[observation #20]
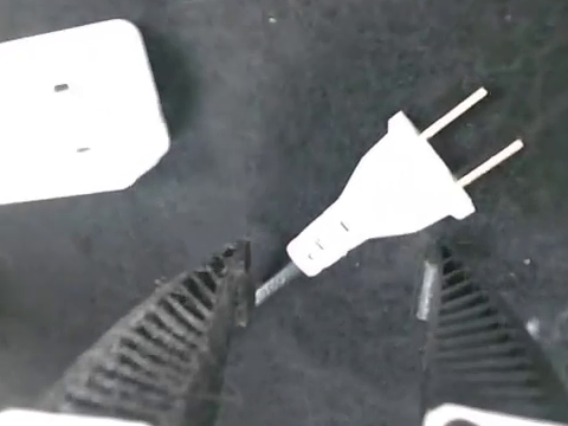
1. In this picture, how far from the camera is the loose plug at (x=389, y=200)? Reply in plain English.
Its depth is about 10.9 centimeters.
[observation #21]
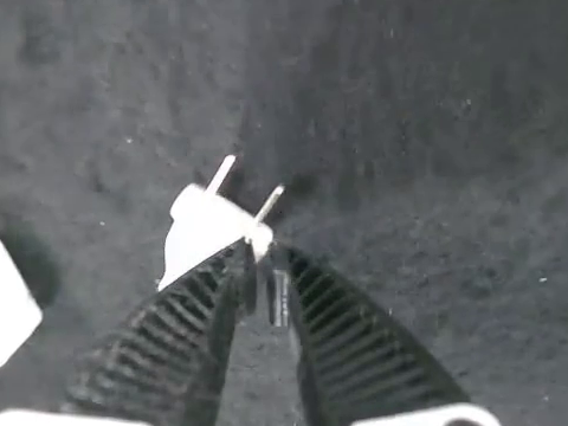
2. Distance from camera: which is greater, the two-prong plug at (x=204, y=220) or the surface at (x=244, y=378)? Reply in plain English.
The surface at (x=244, y=378) is more distant.
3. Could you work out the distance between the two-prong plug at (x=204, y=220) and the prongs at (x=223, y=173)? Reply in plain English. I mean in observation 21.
approx 1.3 centimeters
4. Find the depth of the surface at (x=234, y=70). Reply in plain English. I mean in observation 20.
It's about 10.9 centimeters away.
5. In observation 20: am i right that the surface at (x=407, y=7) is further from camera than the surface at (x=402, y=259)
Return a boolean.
false
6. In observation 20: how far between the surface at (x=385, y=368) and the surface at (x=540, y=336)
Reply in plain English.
3.8 centimeters
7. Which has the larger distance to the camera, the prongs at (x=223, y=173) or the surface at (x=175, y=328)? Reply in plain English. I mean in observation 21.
The prongs at (x=223, y=173) is farther.
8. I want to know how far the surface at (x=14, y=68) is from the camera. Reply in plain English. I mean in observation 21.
Close to 12.1 centimeters.
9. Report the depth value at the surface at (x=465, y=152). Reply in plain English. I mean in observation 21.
Depth: 11.8 centimeters.
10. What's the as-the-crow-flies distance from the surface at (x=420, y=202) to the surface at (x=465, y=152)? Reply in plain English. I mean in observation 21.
Somewhere around 1.6 centimeters.
